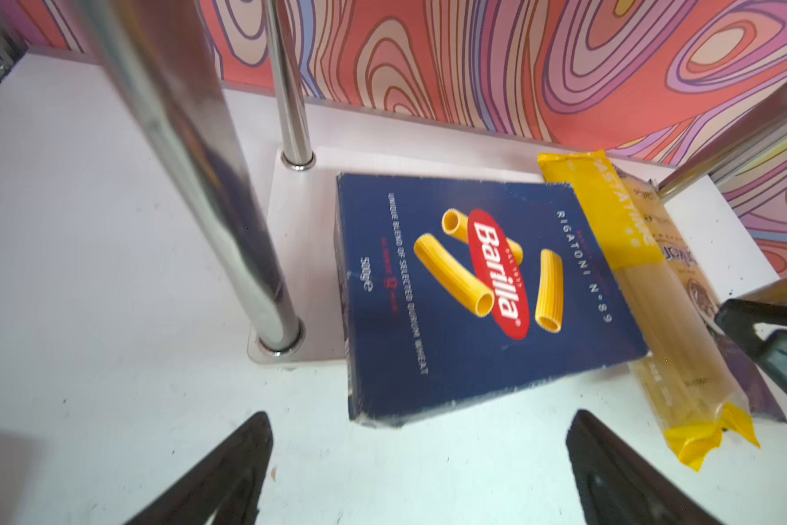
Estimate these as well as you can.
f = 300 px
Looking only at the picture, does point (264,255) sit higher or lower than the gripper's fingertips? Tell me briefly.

In the picture, point (264,255) appears higher than the gripper's fingertips.

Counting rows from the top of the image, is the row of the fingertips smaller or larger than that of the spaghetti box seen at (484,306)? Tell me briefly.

The row number is larger for the fingertips.

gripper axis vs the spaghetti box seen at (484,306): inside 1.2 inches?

no

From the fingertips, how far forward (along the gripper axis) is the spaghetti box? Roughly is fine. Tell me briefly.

4 inches or so.

